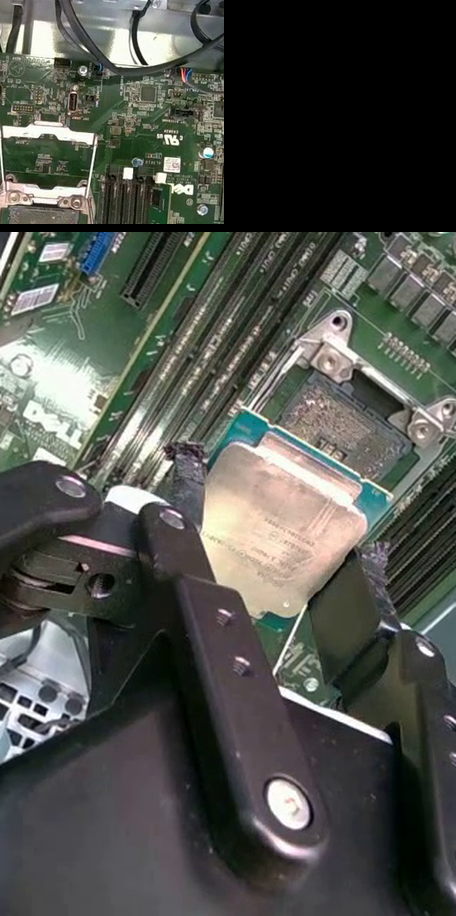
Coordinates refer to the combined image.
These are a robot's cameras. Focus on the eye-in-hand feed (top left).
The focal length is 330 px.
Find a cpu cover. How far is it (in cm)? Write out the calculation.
Pixel: (49, 133)
Edges: (0, 129), (93, 137)
Size in the image = √((93 − 0)² + (137 − 129)²) = 93 px
True size ≈ 7.0 cm
Distance = focal length × true size ÷ size in the image = 330 × 7.0 ÷ 93 = 24.8 cm
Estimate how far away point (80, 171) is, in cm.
24.9
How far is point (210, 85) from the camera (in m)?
0.255
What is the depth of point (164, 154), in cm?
25.2
